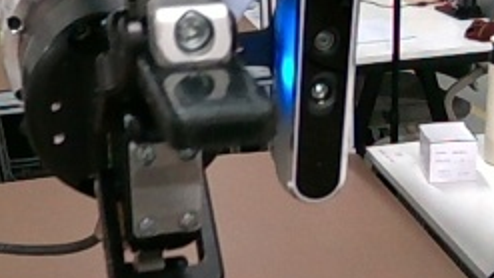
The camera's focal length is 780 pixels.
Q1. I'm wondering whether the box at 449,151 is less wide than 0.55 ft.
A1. yep

